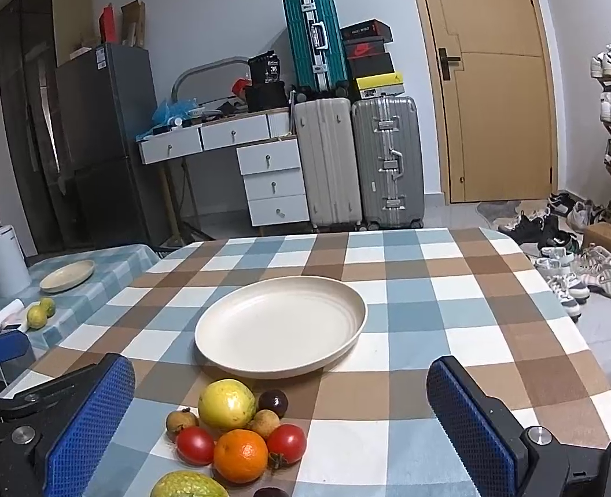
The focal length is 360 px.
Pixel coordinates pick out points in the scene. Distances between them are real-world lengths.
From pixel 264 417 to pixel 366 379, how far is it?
11.3 centimetres

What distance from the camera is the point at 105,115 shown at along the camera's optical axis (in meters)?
2.129

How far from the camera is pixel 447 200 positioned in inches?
103.77

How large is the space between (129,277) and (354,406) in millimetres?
1005

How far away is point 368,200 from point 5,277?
197.3 centimetres

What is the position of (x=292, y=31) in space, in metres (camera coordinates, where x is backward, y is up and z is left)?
(-2.006, 1.412, 0.061)

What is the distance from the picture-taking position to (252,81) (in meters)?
2.200

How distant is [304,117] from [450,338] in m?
1.956

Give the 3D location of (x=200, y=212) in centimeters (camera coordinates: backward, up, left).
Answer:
(-290.1, 30.4, 88.1)

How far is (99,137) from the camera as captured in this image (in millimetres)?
2199

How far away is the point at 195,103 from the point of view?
8.233ft

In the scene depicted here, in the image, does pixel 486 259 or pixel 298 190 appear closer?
pixel 486 259

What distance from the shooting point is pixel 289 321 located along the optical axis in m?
0.444

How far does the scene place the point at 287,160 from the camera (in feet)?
7.274

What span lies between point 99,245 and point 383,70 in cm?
250.1

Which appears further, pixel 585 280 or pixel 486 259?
pixel 585 280

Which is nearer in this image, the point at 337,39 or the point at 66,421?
the point at 66,421

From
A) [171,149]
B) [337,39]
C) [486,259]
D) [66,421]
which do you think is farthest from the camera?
[171,149]

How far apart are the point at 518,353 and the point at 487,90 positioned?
2.653 meters

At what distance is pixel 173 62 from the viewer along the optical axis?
8.083 ft

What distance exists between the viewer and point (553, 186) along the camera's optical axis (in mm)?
2384

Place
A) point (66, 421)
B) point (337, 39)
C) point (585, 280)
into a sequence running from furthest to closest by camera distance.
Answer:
point (337, 39) → point (585, 280) → point (66, 421)

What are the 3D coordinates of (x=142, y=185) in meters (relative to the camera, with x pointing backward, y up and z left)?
(-2.389, 0.471, 1.192)
